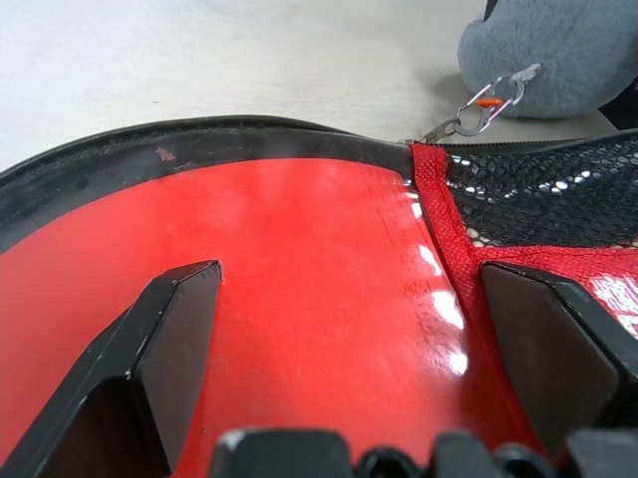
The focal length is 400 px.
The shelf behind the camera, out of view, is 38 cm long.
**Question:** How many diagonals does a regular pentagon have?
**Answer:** Five

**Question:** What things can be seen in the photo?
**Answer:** A shiny red item with black edging and mesh, a metal clip, a grey fuzzy object, a pale surface and black gripper parts

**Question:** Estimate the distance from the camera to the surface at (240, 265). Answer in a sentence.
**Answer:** Seen from the camera, the surface at (240, 265) lies at a depth of 0.111 metres.

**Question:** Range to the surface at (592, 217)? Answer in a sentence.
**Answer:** Measured from the camera, the surface at (592, 217) is 0.121 metres away.

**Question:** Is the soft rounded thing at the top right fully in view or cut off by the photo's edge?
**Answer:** Cut off by the edge

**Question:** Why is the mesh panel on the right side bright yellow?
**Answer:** The mesh panel is black, not yellow.

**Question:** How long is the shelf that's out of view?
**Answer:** 38 cm

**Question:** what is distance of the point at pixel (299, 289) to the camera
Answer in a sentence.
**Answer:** The estimated depth of the point at pixel (299, 289) from the camera is 0.108 metres.

